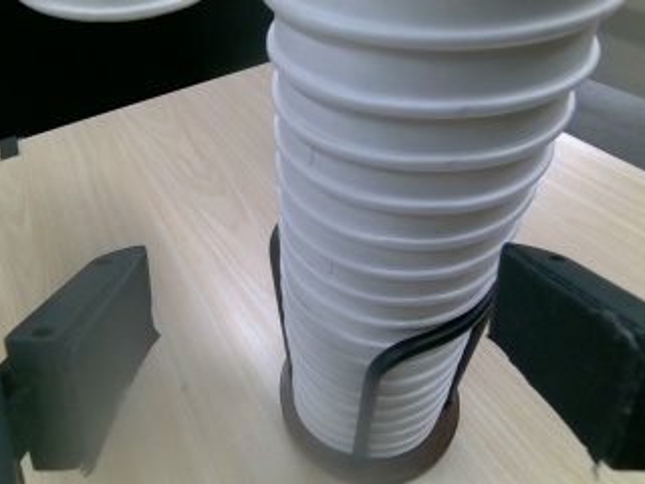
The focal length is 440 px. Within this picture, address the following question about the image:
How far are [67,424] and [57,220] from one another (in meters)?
0.40

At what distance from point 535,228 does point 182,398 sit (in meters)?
0.31

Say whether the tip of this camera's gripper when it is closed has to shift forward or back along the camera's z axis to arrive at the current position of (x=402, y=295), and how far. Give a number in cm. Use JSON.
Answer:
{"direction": "forward", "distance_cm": 3.5}

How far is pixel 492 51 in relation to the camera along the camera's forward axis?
0.10 metres

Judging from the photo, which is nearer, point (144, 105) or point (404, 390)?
point (404, 390)

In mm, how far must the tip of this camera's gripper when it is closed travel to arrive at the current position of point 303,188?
33

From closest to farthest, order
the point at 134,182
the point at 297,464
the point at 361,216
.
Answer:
the point at 361,216, the point at 297,464, the point at 134,182

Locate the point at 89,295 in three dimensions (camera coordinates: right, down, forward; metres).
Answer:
(-0.040, 0.009, 0.071)

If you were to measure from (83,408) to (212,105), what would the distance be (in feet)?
1.72

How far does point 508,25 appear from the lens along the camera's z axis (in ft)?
0.31

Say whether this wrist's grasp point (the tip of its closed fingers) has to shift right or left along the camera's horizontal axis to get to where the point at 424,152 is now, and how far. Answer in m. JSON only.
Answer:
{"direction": "right", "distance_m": 0.027}

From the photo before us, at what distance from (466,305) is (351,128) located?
84mm

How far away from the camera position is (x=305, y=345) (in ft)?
0.64

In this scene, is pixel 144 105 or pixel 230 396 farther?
pixel 144 105

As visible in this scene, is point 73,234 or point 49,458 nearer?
point 49,458

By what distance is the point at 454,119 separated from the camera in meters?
0.11

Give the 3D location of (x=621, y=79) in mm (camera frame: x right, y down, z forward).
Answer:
(869, -474, 1357)

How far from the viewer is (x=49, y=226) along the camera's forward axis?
0.39 m

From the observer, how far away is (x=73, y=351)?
0.200 feet

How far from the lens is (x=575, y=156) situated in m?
0.45

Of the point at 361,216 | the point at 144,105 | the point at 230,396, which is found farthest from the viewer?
the point at 144,105

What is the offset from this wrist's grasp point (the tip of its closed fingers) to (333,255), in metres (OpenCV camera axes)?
(0.005, -0.002, 0.031)

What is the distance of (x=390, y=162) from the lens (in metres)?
0.11

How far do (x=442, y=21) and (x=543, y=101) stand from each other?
3.3cm

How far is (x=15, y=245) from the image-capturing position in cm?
37.7

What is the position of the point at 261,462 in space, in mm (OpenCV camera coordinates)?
(-36, 127, 250)
